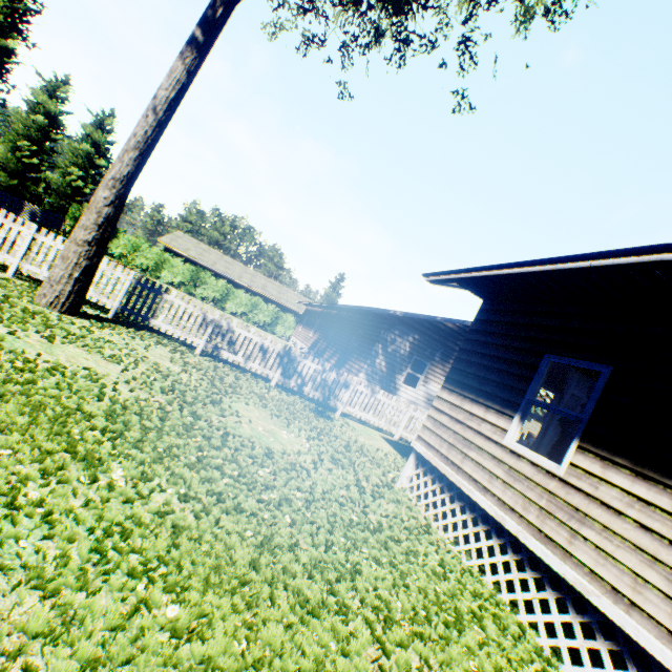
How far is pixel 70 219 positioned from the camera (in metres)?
30.1

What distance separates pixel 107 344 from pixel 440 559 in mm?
7247

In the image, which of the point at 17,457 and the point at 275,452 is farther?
the point at 275,452

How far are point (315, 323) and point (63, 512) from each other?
1015 inches

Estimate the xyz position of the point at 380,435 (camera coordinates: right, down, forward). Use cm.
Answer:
(156, 346, 1173)

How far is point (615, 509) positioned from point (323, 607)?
133 inches

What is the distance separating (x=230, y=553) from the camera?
9.79ft

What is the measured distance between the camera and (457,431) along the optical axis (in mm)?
6371

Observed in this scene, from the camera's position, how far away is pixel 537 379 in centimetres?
535

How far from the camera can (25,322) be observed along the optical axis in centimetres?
566

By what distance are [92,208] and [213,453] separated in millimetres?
6457

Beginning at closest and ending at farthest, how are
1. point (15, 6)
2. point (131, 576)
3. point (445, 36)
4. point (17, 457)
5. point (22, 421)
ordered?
point (131, 576) → point (17, 457) → point (22, 421) → point (445, 36) → point (15, 6)

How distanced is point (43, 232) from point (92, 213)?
2.61m

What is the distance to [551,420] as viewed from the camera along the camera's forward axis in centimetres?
812

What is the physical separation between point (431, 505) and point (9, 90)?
30240mm

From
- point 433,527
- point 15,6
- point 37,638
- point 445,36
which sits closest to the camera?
point 37,638

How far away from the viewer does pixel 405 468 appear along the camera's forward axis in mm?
7191

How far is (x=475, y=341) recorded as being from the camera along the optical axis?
23.1 ft

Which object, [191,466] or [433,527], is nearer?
[191,466]

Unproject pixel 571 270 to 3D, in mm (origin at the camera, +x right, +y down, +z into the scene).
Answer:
(2987, -832, 4258)

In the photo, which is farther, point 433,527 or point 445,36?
point 445,36

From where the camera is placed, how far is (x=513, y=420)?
5.38 m

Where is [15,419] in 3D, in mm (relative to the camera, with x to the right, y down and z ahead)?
(-3090, 804, 3236)
